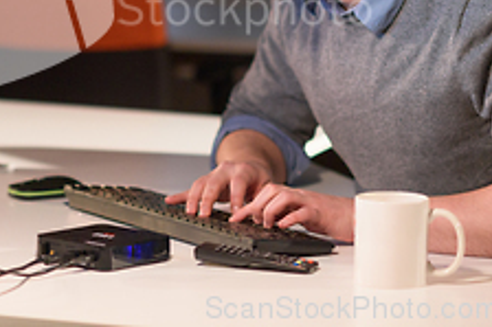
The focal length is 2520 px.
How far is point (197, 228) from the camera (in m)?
3.04
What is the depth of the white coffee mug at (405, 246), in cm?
282.3
